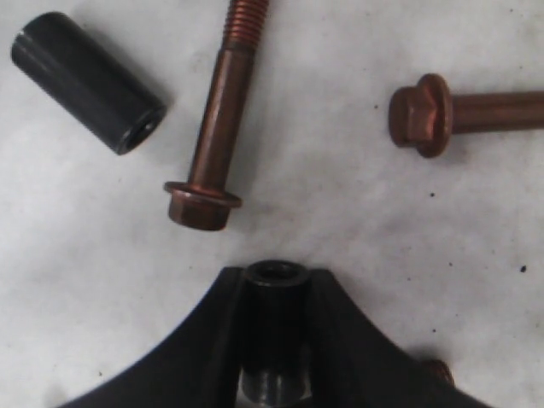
Question: The point at (514, 20) is it farther from camera than the point at (63, 364)? (Y/N)
Answer: N

Question: What's the distance to the black sleeve near (273, 327) from the camera position? Tell me briefly.
Answer: Depth: 4.2 inches.

Question: What depth does the camera see the point at (465, 296) at? Tell me briefly.
Answer: About 4.8 inches.

Question: Give me the range from the camera to the point at (517, 26). Tell me briefly.
Answer: About 4.2 inches.

Question: Estimate the distance between the camera and the point at (184, 257). Tell me briefly.
Answer: Maybe 4.8 inches.

Question: I want to know how far the point at (65, 241) is from the camera. Tell me briefly.
Answer: About 4.8 inches from the camera.

